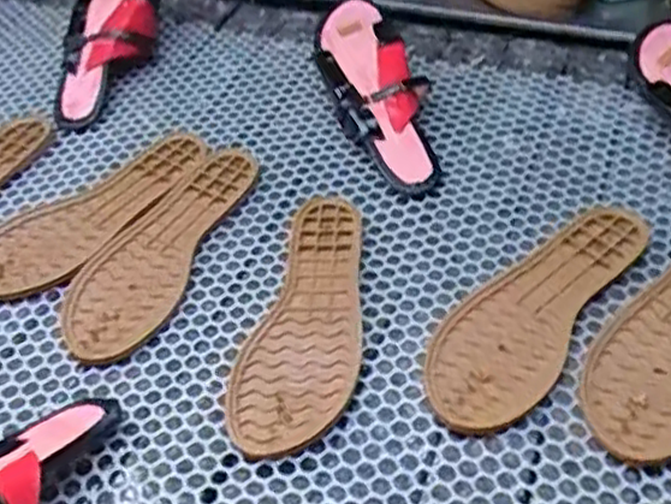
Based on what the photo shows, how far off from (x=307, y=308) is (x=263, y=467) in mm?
134

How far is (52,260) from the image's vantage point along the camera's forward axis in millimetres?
653

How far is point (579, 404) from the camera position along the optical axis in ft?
1.757

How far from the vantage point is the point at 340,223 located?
2.166 feet

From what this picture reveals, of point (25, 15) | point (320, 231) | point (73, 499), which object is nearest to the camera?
point (73, 499)

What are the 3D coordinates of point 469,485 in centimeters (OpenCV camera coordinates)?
(8.6, 15.0, 49.9)

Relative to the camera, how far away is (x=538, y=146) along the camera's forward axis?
0.718 metres

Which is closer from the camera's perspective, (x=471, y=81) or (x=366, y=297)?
(x=366, y=297)

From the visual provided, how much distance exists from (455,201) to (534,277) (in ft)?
0.354

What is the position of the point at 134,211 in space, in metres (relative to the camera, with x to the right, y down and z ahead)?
(-0.177, -0.036, 0.685)

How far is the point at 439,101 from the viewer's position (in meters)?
0.767

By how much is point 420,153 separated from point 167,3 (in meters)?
0.371

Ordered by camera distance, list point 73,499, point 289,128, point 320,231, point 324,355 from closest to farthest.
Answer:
1. point 73,499
2. point 324,355
3. point 320,231
4. point 289,128

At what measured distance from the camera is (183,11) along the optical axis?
3.018 feet

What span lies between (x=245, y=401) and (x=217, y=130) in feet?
1.028

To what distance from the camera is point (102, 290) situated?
0.629 meters

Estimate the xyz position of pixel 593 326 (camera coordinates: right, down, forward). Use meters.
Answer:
(0.191, 0.055, 0.577)

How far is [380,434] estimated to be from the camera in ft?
1.739

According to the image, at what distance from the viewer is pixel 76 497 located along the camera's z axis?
0.508 meters

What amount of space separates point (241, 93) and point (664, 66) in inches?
16.54

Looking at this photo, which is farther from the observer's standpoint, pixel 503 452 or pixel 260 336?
pixel 260 336

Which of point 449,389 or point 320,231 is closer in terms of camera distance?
point 449,389

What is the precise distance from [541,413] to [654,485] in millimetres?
82
